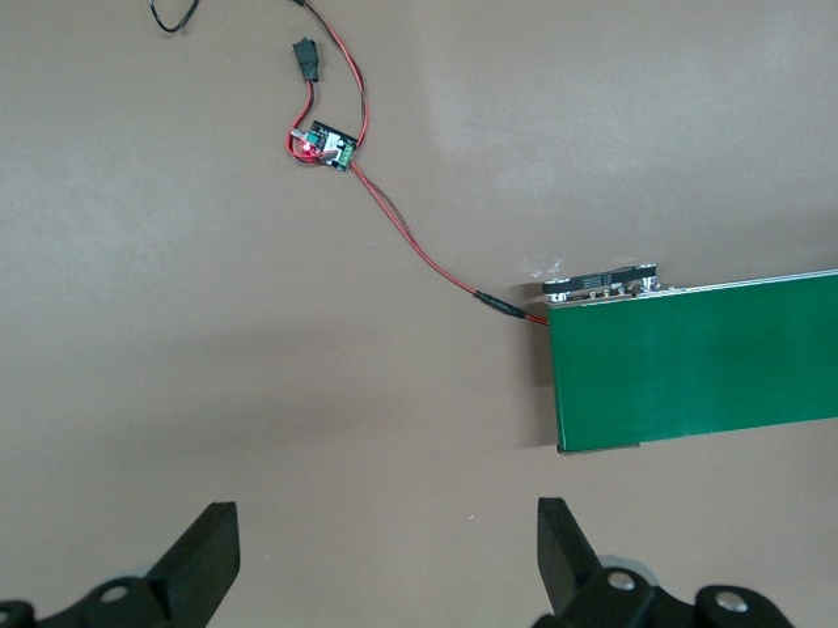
Check the wrist cam and decide if the hand goes up or down to aim at the small circuit board near (324, 145). Answer in a sentence.
Nudge it up.

How much more forward travel do the fingers need to be level with the small circuit board near (324, 145), in cm? Roughly is fine. Tell me briefly.
Approximately 37 cm.

What's the left-right separation from the fingertips to the small circuit board near (324, 145), in cm? Roughly is fine. Tell me briefly.
Close to 9 cm to the left.

